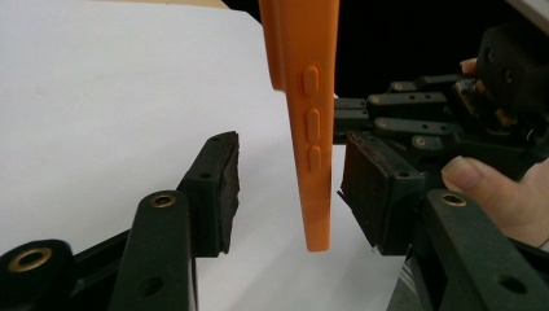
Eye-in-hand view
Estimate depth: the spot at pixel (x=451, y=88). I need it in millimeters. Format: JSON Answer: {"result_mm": 183}
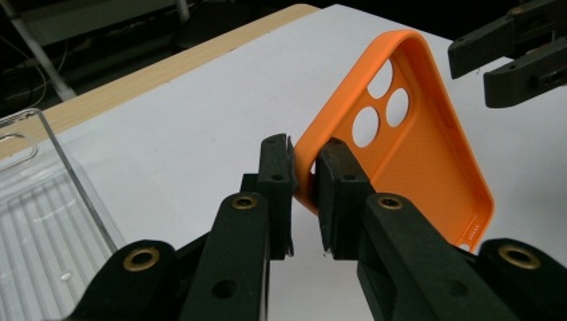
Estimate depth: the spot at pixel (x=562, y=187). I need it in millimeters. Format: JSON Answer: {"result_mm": 288}
